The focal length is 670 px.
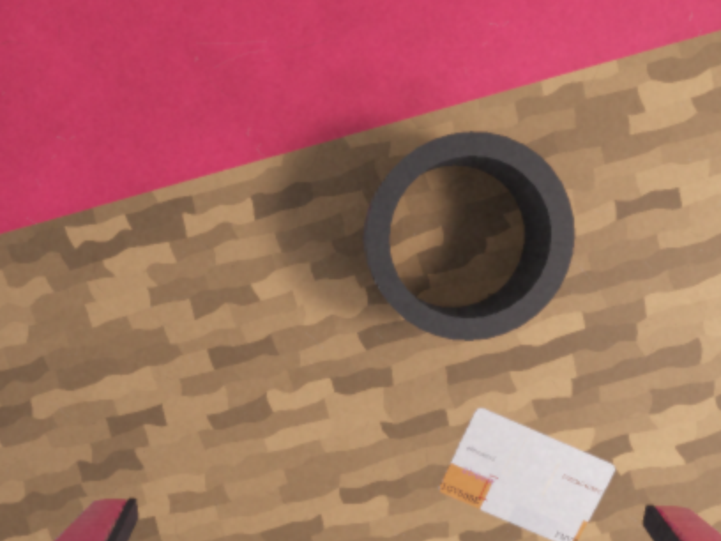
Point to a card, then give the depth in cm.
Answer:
(525,478), 37.9 cm

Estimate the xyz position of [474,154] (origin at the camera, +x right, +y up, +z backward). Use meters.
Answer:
(0.052, 0.053, -0.321)

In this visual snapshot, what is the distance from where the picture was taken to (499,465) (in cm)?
37.8

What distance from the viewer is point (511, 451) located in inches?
14.88

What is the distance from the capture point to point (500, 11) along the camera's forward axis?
1.202 feet

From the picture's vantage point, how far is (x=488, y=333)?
0.326 m

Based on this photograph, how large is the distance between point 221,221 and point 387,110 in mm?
107

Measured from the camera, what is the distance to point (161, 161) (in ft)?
1.200

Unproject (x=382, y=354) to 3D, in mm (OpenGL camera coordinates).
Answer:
(12, -47, -374)

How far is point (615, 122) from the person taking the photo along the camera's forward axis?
370 millimetres

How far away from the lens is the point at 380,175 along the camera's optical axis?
0.368 m

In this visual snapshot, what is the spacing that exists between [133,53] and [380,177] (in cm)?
14.6

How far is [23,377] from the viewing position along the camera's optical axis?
0.369 m
